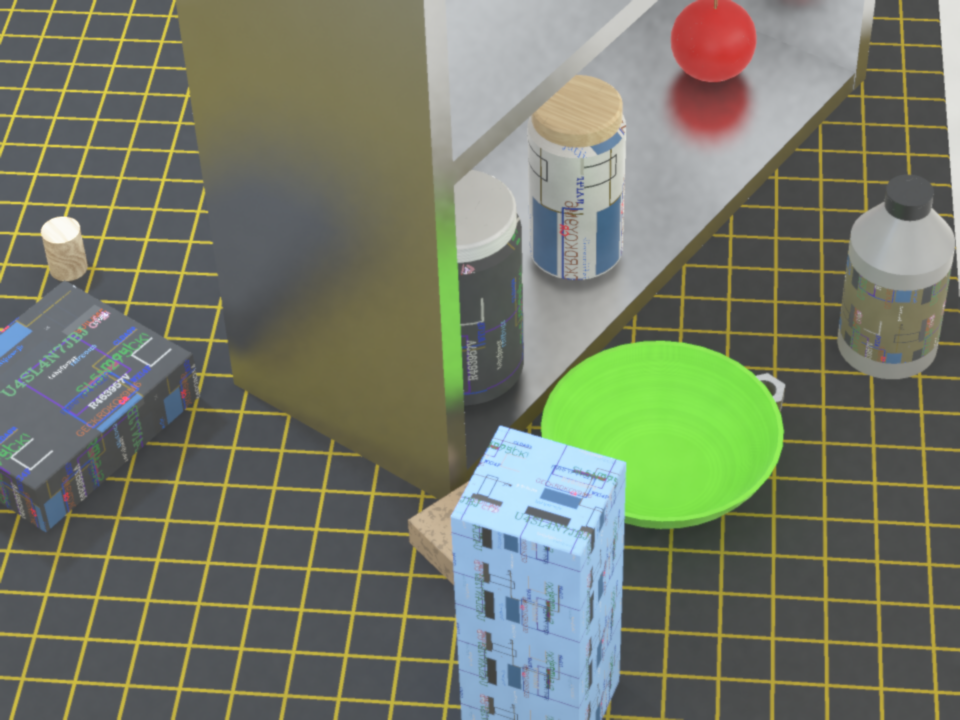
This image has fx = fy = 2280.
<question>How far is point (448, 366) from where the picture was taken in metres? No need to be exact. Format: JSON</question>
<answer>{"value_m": 1.4}</answer>
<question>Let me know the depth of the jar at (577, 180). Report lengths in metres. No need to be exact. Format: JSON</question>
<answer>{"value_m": 1.5}</answer>
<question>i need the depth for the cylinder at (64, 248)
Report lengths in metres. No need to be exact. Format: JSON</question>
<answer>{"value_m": 1.6}</answer>
